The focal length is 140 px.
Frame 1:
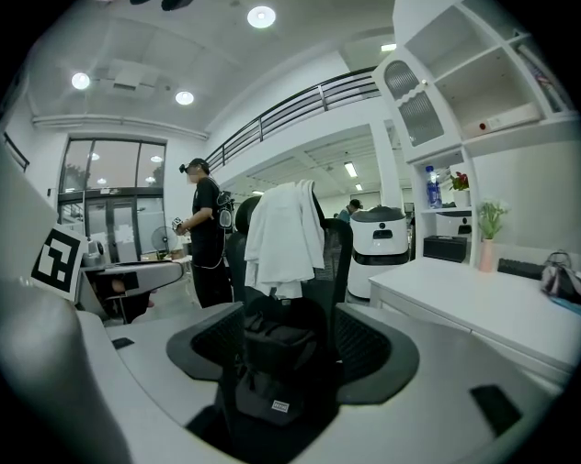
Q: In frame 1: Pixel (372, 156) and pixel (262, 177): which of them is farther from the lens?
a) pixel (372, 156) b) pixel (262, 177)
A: b
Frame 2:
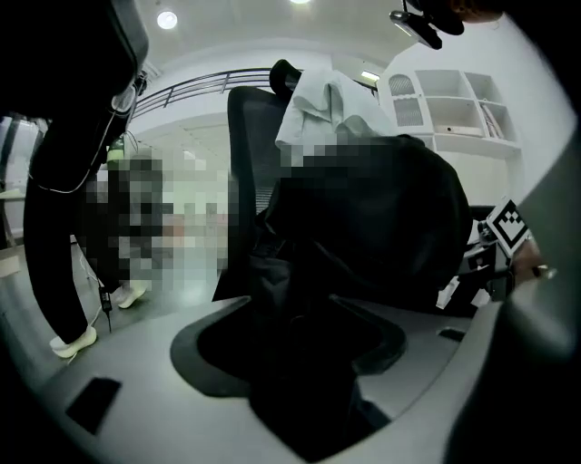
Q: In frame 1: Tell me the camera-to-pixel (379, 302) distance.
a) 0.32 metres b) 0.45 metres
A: b
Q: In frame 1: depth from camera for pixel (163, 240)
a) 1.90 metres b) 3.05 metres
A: b
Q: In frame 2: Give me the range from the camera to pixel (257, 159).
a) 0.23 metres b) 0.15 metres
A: a
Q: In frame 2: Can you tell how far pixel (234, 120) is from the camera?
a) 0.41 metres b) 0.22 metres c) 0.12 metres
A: b
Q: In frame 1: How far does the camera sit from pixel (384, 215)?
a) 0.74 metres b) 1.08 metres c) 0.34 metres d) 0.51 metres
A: b
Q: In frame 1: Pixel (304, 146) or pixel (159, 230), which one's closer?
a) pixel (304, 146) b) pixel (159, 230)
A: a
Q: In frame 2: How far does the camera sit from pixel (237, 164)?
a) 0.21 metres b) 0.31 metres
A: a
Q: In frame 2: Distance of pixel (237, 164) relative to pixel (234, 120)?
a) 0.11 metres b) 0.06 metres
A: a
